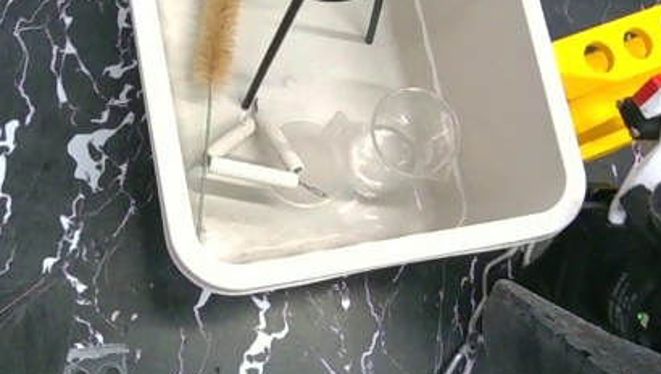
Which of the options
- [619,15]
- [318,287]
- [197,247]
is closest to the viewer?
[197,247]

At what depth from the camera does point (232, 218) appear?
457 mm

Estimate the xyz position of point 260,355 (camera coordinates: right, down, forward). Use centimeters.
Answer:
(-4.6, 10.9, 44.6)

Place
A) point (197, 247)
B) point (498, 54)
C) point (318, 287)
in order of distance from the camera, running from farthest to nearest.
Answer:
point (318, 287) → point (498, 54) → point (197, 247)

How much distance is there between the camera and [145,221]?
17.57 inches

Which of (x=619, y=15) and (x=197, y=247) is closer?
(x=197, y=247)

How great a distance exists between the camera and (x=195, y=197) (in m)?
0.45

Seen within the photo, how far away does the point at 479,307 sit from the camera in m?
0.49

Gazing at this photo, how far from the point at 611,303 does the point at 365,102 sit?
0.21m

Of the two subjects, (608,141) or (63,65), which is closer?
(63,65)

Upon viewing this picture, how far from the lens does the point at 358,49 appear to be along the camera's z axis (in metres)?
0.51

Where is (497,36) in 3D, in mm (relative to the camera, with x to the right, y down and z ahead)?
(95, -86, 410)

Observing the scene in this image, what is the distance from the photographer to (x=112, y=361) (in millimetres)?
419

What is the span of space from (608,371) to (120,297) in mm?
380

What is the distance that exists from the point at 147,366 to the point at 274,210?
13.0 centimetres

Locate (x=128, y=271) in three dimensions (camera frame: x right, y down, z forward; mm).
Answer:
(-130, 54, 436)

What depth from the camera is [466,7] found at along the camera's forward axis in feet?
1.43

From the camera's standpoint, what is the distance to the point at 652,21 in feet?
1.54

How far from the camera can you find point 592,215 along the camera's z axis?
0.38 m

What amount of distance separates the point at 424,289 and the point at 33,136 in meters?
0.28

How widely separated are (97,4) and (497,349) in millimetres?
411

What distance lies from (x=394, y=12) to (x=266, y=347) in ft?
0.83

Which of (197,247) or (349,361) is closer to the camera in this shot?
(197,247)
